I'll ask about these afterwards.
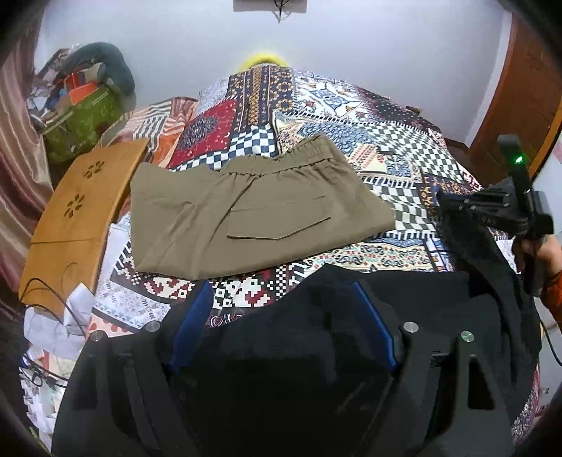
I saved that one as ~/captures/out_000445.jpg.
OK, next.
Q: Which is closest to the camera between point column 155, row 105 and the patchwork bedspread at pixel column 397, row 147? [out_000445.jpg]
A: the patchwork bedspread at pixel column 397, row 147
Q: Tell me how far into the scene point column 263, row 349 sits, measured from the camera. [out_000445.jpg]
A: 14.0 cm
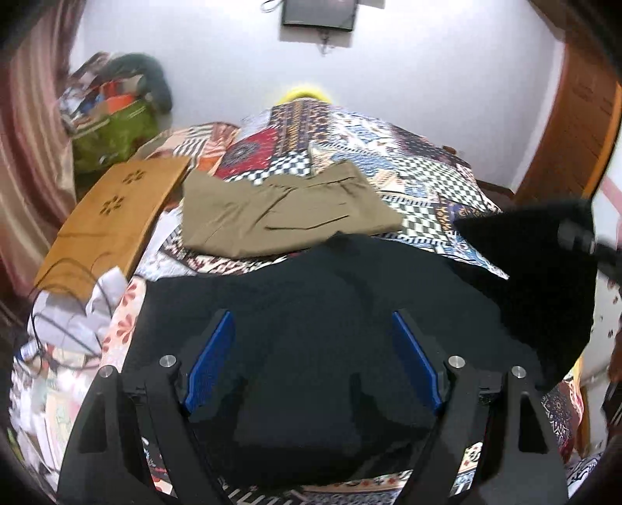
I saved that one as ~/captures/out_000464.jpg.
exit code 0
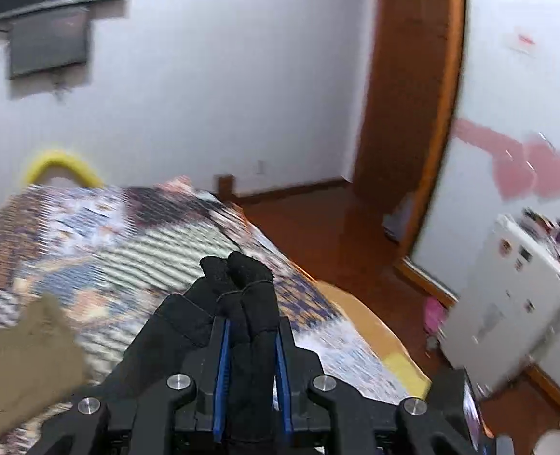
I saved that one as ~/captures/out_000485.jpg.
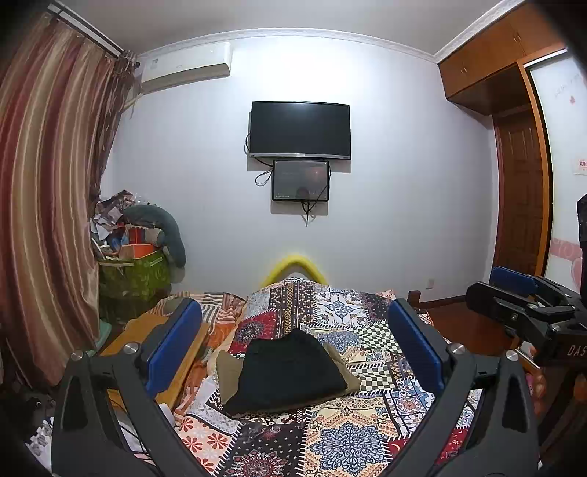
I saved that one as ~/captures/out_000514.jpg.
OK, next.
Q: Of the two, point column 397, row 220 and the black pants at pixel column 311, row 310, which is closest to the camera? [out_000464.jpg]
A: the black pants at pixel column 311, row 310
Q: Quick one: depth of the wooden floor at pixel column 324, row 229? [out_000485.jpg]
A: 179.0 cm
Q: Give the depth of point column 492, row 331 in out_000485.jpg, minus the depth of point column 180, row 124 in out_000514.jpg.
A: -70.2 cm
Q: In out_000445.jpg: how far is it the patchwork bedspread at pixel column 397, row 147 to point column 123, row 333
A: 50.4 cm
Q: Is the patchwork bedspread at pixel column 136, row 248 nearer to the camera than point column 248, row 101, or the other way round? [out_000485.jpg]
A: the patchwork bedspread at pixel column 136, row 248
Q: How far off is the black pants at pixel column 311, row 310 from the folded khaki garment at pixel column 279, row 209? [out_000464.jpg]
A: 19.0 cm
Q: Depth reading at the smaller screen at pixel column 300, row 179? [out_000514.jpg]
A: 150.3 cm
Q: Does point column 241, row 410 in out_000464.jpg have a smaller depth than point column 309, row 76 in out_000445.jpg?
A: yep
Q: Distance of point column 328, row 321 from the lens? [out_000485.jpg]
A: 42.3 cm
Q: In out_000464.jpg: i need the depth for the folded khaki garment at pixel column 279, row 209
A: 35.3 cm
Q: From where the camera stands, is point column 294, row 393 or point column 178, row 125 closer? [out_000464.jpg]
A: point column 294, row 393
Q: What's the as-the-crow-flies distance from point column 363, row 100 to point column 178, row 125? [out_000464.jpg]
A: 121.3 cm
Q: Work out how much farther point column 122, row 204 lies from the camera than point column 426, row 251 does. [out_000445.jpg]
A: 15.4 cm
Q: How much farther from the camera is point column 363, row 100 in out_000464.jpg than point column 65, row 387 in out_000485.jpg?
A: 103.8 cm
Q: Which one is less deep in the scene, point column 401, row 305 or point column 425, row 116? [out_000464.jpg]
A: point column 401, row 305
